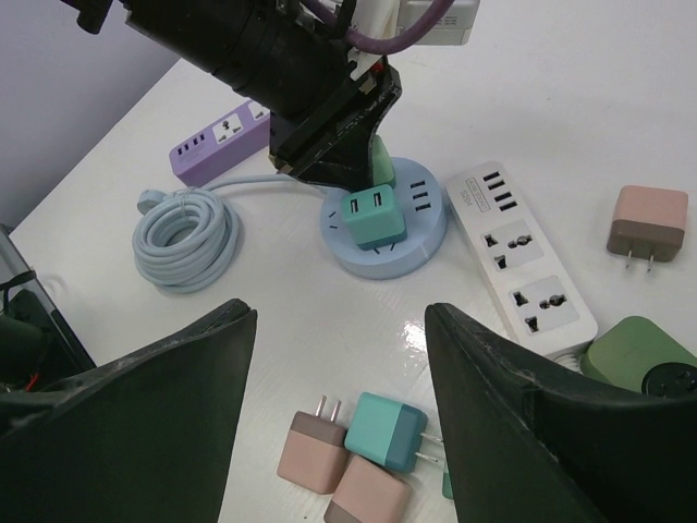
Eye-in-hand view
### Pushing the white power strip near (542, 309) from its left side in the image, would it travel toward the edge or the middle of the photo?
the edge

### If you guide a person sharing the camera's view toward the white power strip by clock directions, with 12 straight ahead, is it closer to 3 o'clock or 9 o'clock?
3 o'clock

